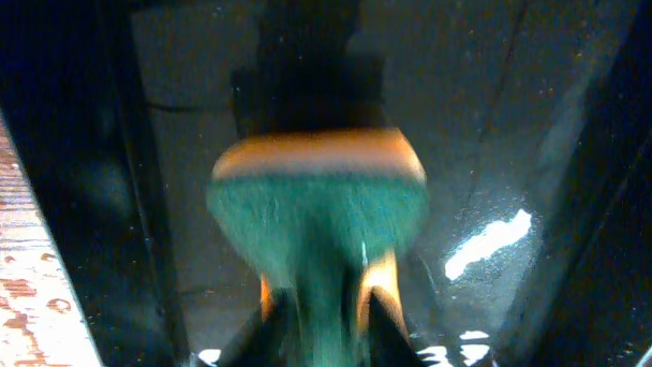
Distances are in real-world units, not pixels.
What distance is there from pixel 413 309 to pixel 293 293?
10.0 centimetres

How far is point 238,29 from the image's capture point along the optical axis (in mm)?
107

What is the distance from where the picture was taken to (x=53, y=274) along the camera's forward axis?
0.151 meters

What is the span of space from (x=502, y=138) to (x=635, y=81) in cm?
4.7

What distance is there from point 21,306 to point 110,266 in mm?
77

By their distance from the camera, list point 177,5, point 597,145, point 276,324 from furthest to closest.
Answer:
point 597,145 → point 177,5 → point 276,324

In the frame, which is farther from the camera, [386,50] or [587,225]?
[587,225]

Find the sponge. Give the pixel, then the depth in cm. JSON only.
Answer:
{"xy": [321, 220], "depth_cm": 8.5}

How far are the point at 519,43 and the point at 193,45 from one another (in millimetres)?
104

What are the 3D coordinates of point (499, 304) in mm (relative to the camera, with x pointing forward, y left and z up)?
(167, -84, -59)

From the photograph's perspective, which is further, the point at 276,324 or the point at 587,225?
the point at 587,225

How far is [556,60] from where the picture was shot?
0.113 metres

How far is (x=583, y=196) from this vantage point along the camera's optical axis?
0.138 metres

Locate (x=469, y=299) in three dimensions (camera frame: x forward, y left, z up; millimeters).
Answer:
(165, -69, -56)

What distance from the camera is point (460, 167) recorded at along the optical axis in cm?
13.1

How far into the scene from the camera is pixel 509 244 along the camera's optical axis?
14.9 centimetres

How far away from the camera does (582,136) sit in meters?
0.126

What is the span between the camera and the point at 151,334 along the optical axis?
6.08 inches
